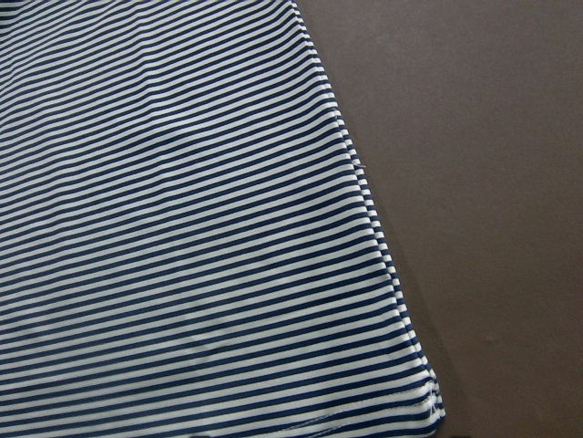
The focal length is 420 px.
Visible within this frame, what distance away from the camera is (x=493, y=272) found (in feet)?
0.685

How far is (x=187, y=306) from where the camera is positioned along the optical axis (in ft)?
0.797

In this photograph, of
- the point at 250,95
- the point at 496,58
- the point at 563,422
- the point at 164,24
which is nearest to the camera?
the point at 563,422

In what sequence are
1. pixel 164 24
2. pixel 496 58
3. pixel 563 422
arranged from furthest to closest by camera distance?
pixel 164 24
pixel 496 58
pixel 563 422

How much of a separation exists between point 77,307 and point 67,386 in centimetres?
4.7

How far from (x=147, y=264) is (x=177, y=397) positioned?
0.258ft

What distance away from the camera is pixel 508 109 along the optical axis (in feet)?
0.735

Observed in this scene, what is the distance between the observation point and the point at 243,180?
252 millimetres

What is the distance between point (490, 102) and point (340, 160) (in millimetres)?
86

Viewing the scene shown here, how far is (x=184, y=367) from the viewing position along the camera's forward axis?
235 millimetres

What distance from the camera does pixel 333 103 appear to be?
247 mm

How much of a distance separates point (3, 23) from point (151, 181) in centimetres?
20.8

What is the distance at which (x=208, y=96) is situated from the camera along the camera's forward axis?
10.74 inches

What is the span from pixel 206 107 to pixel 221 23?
0.061 m

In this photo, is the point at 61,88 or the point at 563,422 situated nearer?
the point at 563,422

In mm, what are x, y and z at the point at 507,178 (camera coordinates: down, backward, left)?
(-20, -217, -111)

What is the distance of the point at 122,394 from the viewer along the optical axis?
241 mm

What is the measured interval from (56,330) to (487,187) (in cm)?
26.6

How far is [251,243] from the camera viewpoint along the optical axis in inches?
9.52

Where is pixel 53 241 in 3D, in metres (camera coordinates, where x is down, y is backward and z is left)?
(0.016, -0.277, 0.158)

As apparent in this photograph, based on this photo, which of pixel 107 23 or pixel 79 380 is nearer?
pixel 79 380

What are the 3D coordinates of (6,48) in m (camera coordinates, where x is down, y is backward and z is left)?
(-0.134, -0.332, 0.227)

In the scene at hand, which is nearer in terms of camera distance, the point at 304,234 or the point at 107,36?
the point at 304,234
